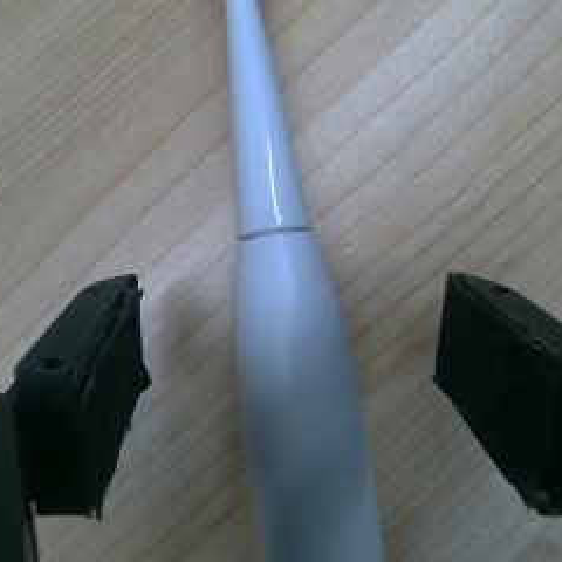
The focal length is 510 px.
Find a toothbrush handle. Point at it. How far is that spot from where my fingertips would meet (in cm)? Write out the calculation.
Where the fingertips would meet: pixel (280, 314), depth ≈ 11.4 cm
Toothbrush handle: pixel (296, 387), depth ≈ 9.4 cm
Forward = object depth − fingertip depth = 9.4 − 11.4 = -2.0 cm
Right of the fingertips ≈ 0.1 cm
Down from the fingertips ≈ 1.2 cm
Straight-line distance = √(forward² + right² + down²) = √((-2.0)² + 0.1² + 1.2²) = 2.3 cm
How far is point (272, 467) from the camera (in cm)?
9.5
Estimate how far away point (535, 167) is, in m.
0.113
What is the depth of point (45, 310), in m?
0.124
